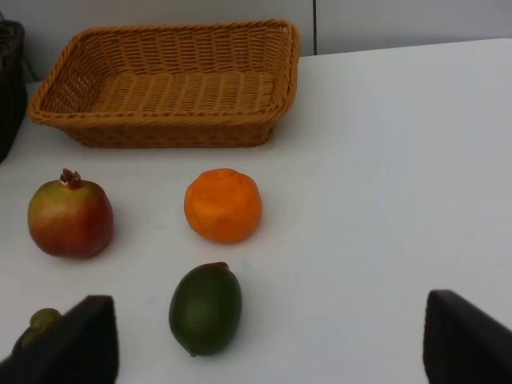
> From end to end, how long is the light orange-tan basket at pixel (x=190, y=84)?
30.0 cm
> From the camera's point of view, which is nearer: the pomegranate at pixel (x=70, y=210) or the light orange-tan basket at pixel (x=190, y=84)?
the pomegranate
> Looking at this photo, what's the depth of the dark basket at pixel (x=13, y=91)?
61.4 cm
